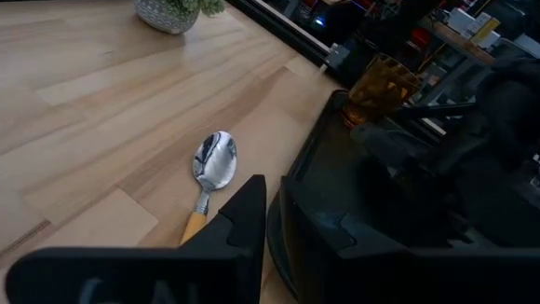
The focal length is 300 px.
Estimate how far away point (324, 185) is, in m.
0.369
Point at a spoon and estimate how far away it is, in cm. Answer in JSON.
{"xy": [215, 158], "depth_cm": 28.8}
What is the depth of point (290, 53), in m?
0.652
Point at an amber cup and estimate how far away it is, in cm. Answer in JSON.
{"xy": [389, 84], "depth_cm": 46.1}
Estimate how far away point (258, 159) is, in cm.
34.7
